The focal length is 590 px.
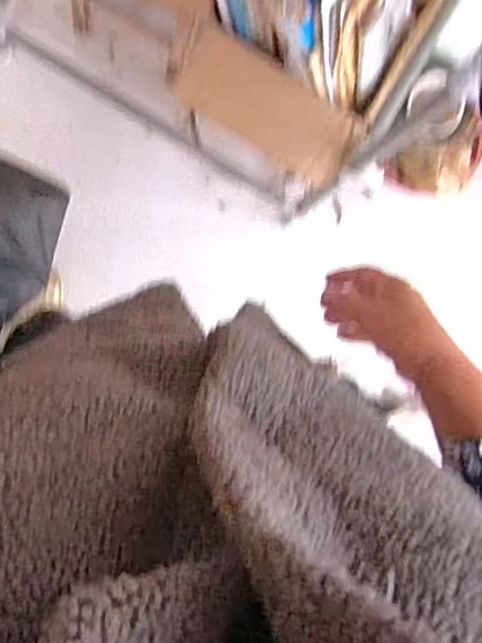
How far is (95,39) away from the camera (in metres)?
1.233

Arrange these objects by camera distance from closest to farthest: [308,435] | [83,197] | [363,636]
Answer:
[363,636] < [308,435] < [83,197]

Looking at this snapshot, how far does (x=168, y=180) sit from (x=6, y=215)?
708 millimetres

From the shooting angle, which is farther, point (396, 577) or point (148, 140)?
point (148, 140)

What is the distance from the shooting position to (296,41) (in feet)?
2.410

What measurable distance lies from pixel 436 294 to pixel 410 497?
1317mm

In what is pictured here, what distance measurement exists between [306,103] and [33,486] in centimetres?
77.9

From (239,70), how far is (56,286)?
0.619 metres

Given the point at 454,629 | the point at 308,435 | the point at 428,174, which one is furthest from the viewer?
the point at 428,174

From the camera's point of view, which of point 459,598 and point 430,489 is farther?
point 430,489

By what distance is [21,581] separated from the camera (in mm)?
179

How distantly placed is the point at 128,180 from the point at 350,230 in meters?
0.543

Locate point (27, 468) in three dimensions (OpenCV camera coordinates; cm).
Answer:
(-7.7, 5.2, 21.0)

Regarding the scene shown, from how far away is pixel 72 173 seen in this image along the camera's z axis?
4.408 ft

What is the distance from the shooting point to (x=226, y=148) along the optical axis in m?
1.308

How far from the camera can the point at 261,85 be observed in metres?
0.883

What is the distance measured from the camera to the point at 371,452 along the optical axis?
269mm

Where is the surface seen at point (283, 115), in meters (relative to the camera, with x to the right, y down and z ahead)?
(0.064, -0.318, 0.884)

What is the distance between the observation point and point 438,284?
4.907 feet

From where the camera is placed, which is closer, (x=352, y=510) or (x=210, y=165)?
(x=352, y=510)

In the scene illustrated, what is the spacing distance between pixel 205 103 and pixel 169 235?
494 millimetres

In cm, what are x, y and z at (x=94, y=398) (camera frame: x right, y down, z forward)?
(-6.4, 3.3, 25.3)

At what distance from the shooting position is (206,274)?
1409 millimetres
